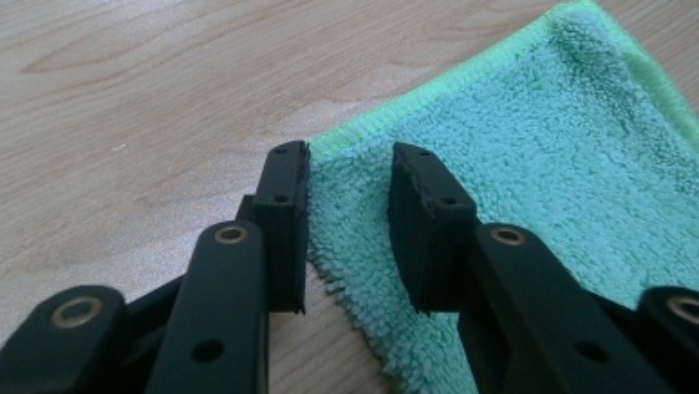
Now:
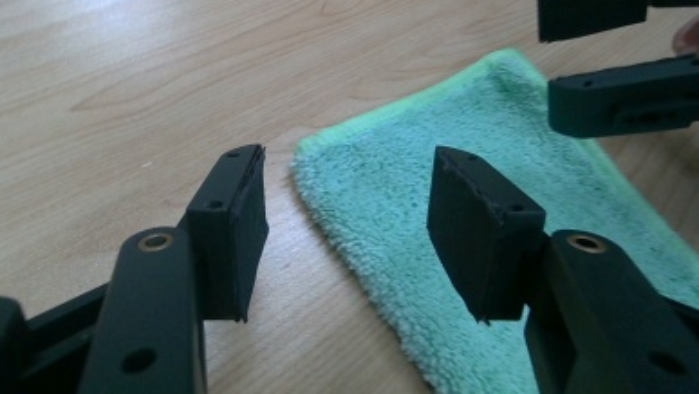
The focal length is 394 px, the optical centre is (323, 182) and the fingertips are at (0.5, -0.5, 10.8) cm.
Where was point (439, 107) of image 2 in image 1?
[483, 89]
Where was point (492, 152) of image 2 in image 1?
[557, 152]
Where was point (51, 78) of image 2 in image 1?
out of view
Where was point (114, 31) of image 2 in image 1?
out of view
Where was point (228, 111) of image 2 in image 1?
[229, 77]
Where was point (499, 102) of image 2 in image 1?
[565, 77]
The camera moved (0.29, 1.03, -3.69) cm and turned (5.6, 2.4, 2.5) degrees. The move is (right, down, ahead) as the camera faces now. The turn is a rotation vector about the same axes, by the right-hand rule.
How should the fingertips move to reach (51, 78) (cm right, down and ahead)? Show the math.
Match in image 1: out of view, so can't triangulate
Estimated depth ≈ 15.6 cm
Right of the camera ≈ -10.9 cm
Down from the camera ≈ -4.2 cm
From the fingertips = (right, down, depth) - fingertips = (-10.9, -4.2, 15.6) - (0.5, -0.5, 10.8) = (-11.4, -3.7, 4.8) cm
Between the fingers? no
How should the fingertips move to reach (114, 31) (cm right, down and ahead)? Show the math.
Match in image 1: out of view, so can't triangulate
Estimated depth ≈ 17.3 cm
Right of the camera = (x - centre x) * depth / focal length = (114 - 323) * 17.3 / 394 = -9.2 cm
Down from the camera = (y - centre y) * depth / focal length = (31 - 182) * 17.3 / 394 = -6.6 cm
From the fingertips = (right, down, depth) - fingertips = (-9.2, -6.6, 17.3) - (0.5, -0.5, 10.8) = (-9.7, -6.1, 6.5) cm
Between the fingers? no
